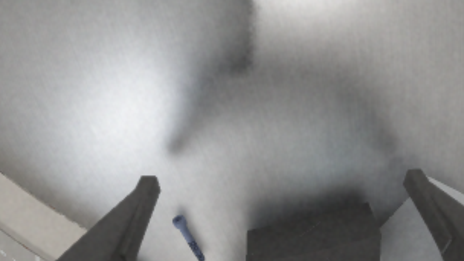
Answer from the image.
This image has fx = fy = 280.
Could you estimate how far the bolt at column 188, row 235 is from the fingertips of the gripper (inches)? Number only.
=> 2.3
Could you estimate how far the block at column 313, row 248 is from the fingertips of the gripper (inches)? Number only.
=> 1.3
